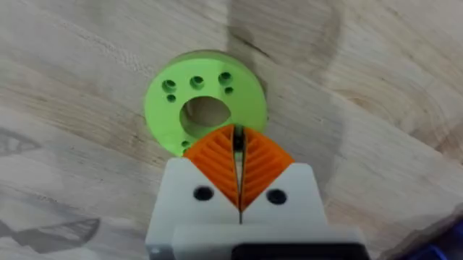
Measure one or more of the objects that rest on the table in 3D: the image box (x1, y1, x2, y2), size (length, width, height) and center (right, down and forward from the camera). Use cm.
1. green plastic ring: [145, 51, 267, 156], [8.4, 6.5, 2.4], [-2.1, -2.4, 19.2] cm

